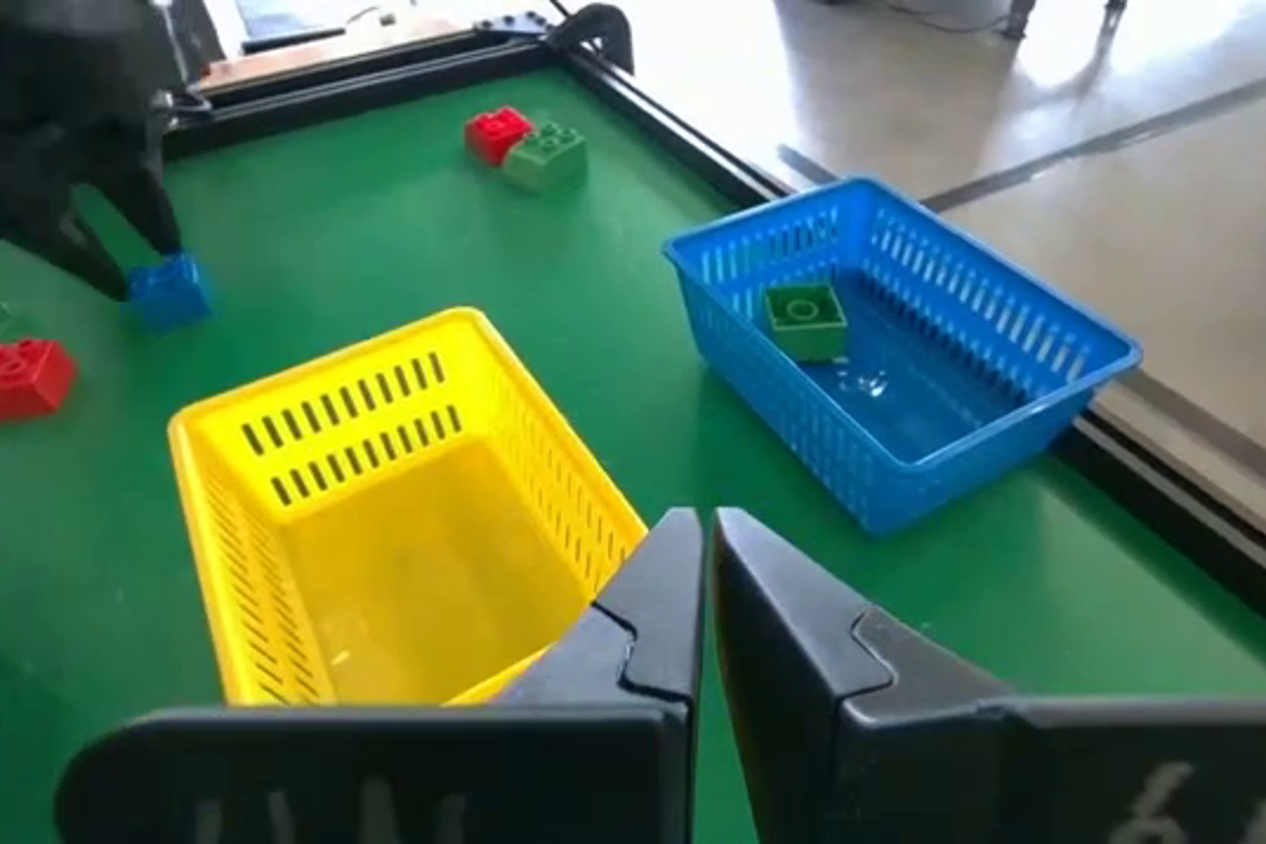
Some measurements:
In which direction, right or left, would the yellow basket located at [413, 526] travel across the frame if it were brought toward the middle?

right

Switching this landscape shot to portrait by rotating it 90 degrees to the right, is the green block located at [807, 321] below or above the red block located at [17, 378]?

below

If the left half of the photo were blacked out, could you still see the blue block located at [168, 286]?

no

